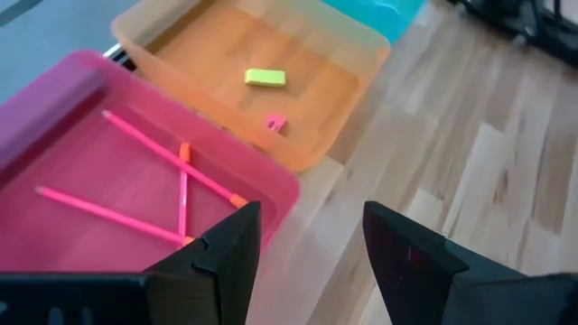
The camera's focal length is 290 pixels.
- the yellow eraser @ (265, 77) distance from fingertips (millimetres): 286
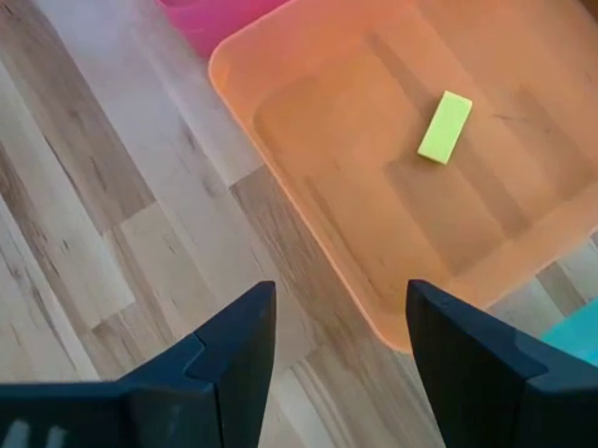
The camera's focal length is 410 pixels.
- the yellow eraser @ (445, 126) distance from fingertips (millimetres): 192
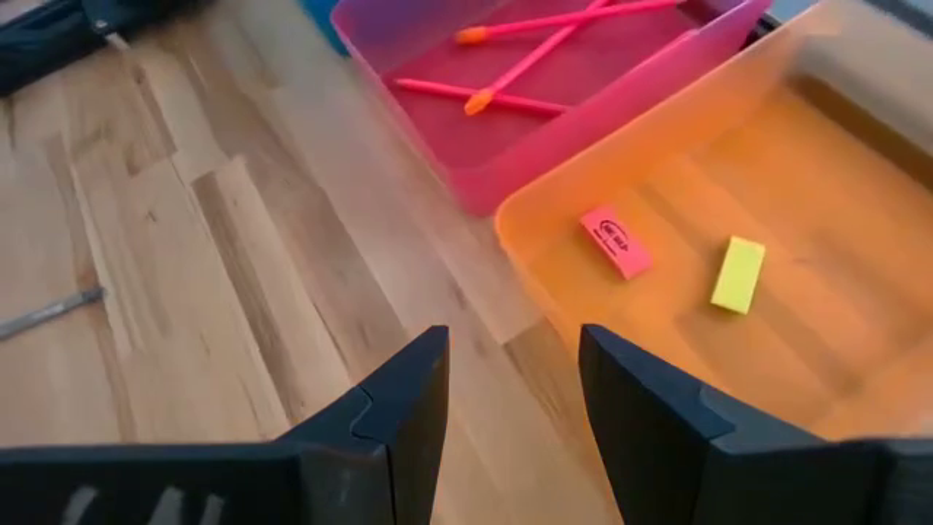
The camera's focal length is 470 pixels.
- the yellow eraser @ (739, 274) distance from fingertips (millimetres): 221
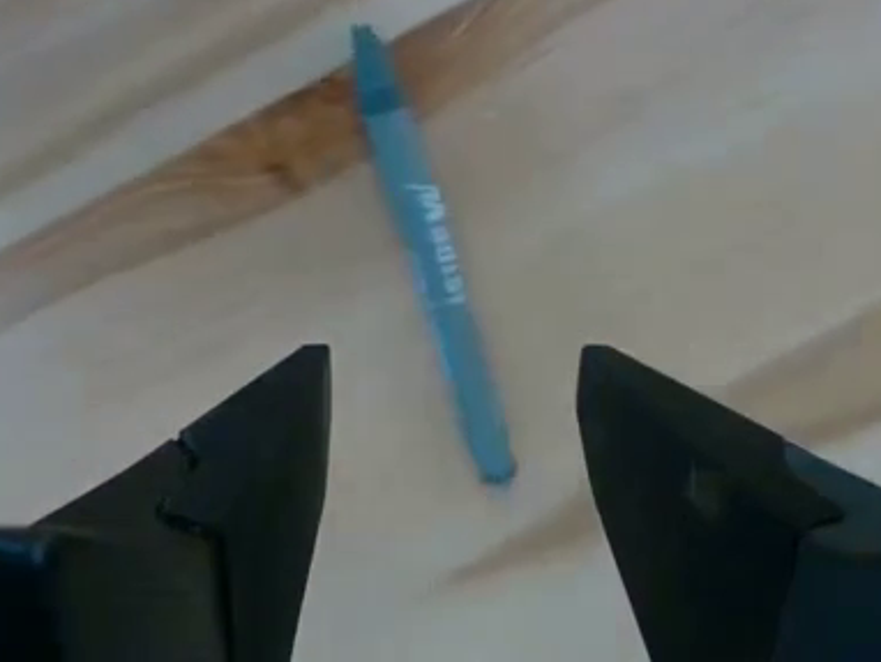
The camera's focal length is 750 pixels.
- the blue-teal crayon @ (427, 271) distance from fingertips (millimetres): 31
